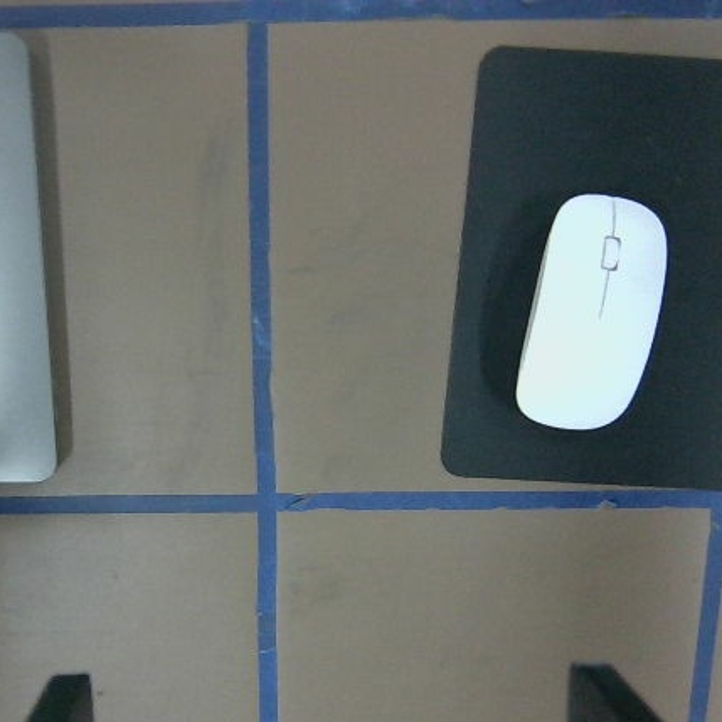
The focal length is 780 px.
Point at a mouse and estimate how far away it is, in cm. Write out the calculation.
Position in the image: (594, 312)
Edges: (569, 427), (620, 197)
Apparent size = √((620 - 569)² + (427 - 197)²) = 236 px
Physical size ≈ 11.1 cm
Distance = focal length × physical size / apparent size = 780 × 11.1 / 236 = 36.7 cm
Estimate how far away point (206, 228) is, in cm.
38.0
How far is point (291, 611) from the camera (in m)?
0.420
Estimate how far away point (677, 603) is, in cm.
41.9
